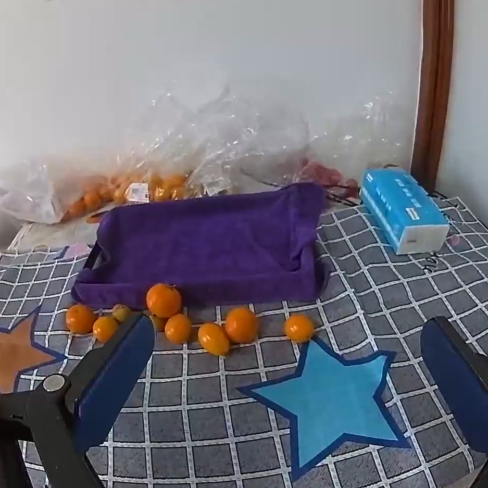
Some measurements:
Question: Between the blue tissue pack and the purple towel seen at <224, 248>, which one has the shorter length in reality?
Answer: the blue tissue pack

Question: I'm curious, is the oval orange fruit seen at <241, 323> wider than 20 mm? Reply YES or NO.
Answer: YES

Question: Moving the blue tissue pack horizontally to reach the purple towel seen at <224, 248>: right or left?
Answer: left

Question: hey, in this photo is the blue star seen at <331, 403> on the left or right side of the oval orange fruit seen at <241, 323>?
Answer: right

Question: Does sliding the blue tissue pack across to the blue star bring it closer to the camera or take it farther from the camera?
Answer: closer

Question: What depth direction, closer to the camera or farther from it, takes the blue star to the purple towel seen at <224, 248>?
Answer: farther

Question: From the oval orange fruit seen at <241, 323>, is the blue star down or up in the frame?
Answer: down

